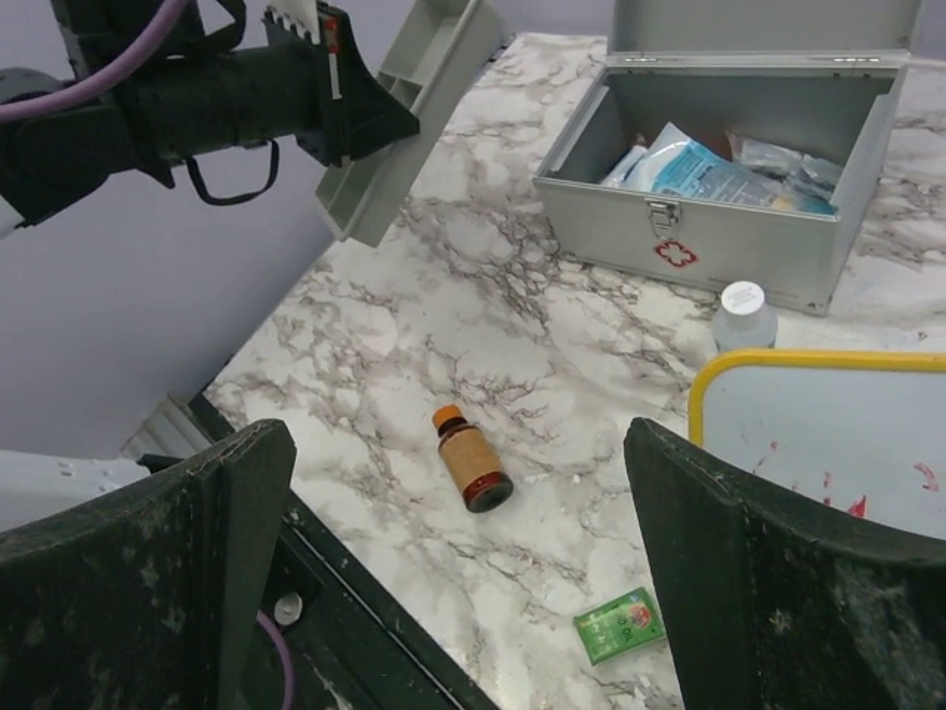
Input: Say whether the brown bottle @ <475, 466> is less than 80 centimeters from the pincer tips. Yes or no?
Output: yes
